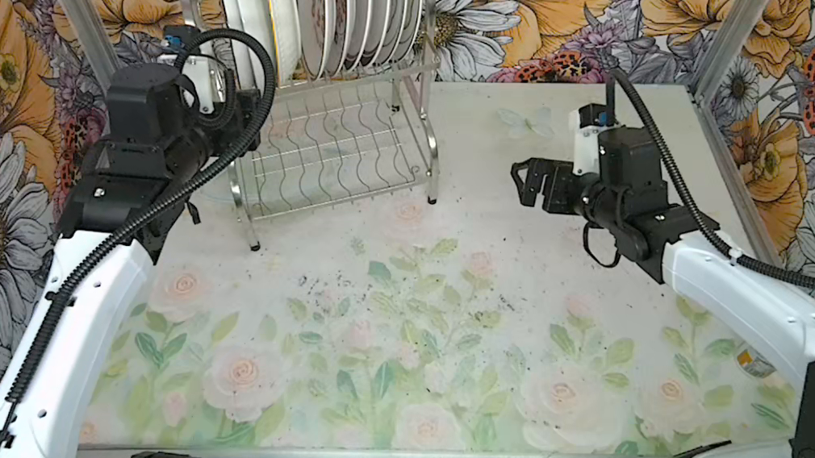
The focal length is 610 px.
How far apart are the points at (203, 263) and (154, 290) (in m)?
0.08
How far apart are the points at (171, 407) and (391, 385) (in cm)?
30.6
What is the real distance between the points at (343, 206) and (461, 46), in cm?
42.0
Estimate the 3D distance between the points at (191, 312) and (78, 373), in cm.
51.7
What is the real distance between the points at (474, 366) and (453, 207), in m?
0.28
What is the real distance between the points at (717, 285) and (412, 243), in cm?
52.6
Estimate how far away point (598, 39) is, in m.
1.20
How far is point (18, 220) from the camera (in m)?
0.94
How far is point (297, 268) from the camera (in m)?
0.98
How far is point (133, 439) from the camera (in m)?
0.81
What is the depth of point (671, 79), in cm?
128.7
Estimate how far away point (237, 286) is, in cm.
96.9
